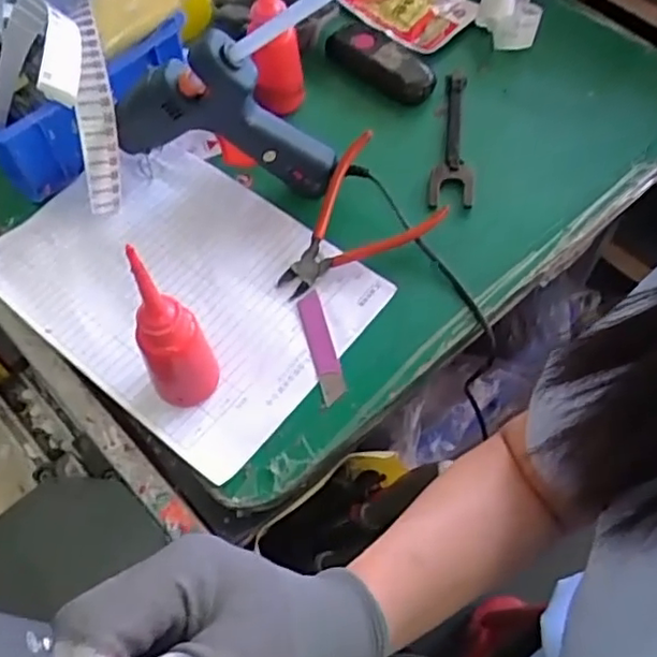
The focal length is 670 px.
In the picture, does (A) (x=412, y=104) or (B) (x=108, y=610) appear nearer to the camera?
(B) (x=108, y=610)

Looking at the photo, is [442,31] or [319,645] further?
[442,31]

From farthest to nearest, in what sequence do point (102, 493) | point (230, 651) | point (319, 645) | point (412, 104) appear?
point (412, 104) → point (102, 493) → point (319, 645) → point (230, 651)

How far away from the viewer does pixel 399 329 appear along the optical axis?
1.736 ft

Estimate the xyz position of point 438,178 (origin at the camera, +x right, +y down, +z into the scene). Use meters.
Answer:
(0.096, -0.131, 0.588)

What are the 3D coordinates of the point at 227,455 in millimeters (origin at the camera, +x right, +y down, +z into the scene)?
(-74, 93, 492)

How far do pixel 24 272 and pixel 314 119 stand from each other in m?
0.290

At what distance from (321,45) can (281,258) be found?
23.9 cm

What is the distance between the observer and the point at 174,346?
43.8cm

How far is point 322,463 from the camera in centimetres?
48.7

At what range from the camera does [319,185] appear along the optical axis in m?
0.573

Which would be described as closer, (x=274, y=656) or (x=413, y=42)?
(x=274, y=656)

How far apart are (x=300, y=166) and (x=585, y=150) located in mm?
259

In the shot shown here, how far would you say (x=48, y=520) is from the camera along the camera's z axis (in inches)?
18.54

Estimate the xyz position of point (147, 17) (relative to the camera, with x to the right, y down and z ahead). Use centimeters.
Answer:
(-15.5, -26.7, 57.8)

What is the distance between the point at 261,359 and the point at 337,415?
7.7 cm

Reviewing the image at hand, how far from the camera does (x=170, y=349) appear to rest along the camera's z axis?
17.28 inches

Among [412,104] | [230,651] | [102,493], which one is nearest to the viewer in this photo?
[230,651]

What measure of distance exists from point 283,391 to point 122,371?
125 mm

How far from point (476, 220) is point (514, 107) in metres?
0.139

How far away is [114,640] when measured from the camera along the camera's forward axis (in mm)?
220

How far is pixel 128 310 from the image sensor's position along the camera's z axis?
1.791 ft

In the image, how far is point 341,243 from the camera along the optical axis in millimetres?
607
